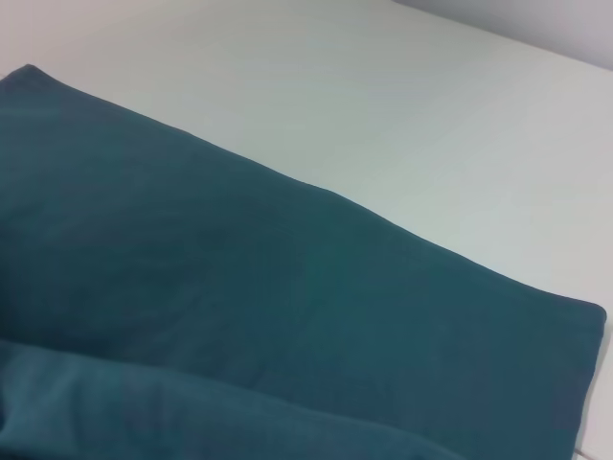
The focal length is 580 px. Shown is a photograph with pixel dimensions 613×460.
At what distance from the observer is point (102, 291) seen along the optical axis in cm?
34.8

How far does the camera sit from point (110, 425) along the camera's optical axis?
281mm

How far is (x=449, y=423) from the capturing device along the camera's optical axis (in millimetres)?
305

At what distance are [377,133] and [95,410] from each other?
34.3cm

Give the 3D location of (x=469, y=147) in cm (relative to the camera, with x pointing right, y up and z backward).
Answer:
(14.2, 7.6, -52.5)

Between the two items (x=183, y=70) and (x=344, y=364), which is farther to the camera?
(x=183, y=70)

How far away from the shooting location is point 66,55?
1.908 ft

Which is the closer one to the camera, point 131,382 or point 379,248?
point 131,382

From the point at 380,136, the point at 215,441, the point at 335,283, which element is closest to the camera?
the point at 215,441

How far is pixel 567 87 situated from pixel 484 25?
0.138 metres

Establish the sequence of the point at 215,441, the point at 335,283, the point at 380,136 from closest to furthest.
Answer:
the point at 215,441 → the point at 335,283 → the point at 380,136

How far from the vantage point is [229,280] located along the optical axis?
0.367 m

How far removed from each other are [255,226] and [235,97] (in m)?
0.192

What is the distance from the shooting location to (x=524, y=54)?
0.694 metres

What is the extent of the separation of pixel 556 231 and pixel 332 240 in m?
0.173

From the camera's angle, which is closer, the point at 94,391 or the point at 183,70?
the point at 94,391

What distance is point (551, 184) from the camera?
492 millimetres

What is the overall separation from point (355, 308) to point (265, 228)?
0.303 ft

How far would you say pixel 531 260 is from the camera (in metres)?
0.414

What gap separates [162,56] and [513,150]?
0.361 meters

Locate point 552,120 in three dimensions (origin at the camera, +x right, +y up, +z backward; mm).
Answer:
(236, 109, -577)

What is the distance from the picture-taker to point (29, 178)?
424mm

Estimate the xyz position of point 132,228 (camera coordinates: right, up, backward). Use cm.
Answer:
(-12.2, 0.2, -39.5)
